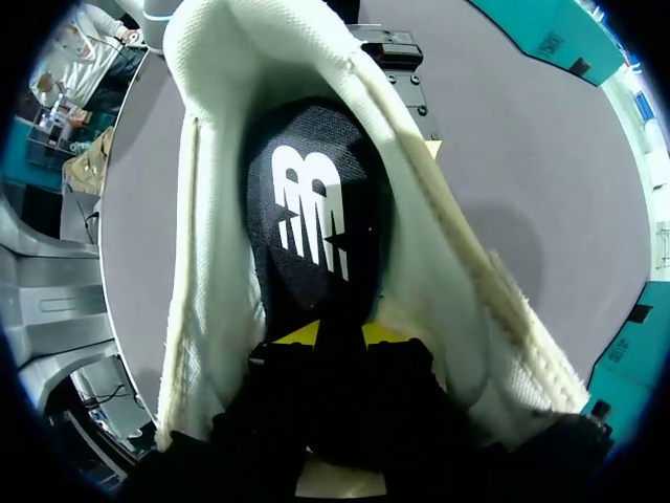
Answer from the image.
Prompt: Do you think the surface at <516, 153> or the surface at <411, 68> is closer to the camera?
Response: the surface at <411, 68>

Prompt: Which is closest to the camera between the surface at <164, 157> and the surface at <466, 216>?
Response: the surface at <466, 216>

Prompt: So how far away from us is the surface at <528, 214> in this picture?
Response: 120 mm

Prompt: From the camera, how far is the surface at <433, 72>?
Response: 134 mm

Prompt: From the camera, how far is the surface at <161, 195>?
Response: 159 mm

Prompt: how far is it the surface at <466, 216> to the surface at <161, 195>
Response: 256 mm

